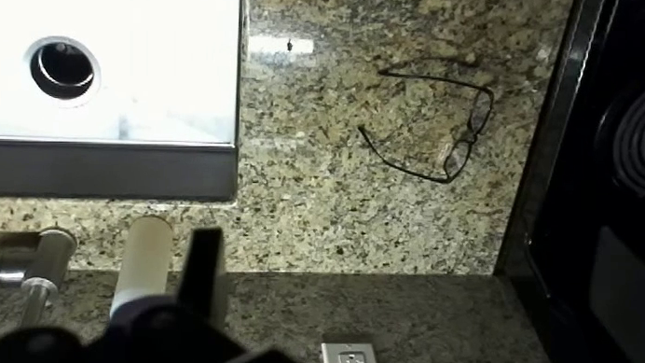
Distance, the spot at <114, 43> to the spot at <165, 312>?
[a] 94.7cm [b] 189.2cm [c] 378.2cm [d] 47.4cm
a
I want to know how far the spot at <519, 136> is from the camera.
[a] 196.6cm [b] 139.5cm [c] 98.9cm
c
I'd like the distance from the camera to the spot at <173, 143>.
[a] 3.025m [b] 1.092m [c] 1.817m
b
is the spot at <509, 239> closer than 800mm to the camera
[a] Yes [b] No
b
